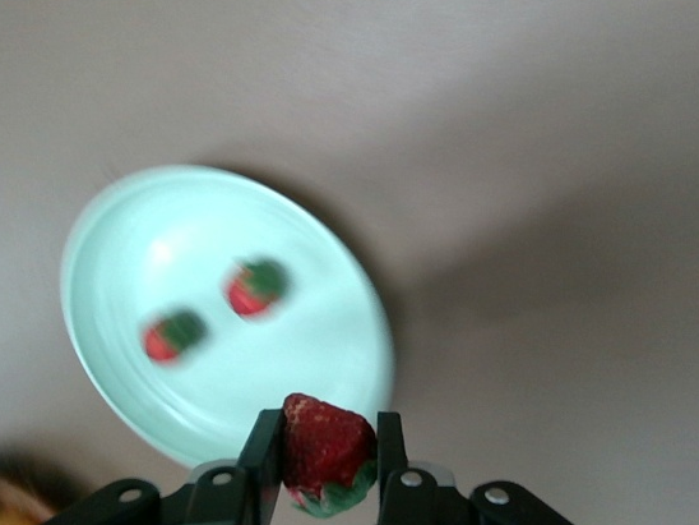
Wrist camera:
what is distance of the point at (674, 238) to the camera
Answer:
8.9 inches
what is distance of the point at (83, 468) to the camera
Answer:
15.2 inches
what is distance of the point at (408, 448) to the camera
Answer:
12.1 inches
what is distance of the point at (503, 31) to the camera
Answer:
8.4 inches
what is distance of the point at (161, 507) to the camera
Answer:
4.5 inches
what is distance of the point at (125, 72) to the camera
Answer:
10.4 inches
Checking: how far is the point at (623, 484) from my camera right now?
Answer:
11.0 inches
